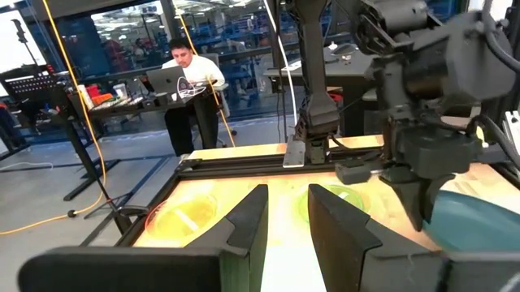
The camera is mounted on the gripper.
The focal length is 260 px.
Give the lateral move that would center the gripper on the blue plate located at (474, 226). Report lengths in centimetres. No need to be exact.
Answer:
28 centimetres right
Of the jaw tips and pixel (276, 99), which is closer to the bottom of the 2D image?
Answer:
the jaw tips
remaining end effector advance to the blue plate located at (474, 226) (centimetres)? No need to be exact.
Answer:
20 centimetres
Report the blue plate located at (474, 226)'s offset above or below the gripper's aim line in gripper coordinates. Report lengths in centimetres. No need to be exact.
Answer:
16 centimetres down
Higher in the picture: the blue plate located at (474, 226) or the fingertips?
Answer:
the fingertips
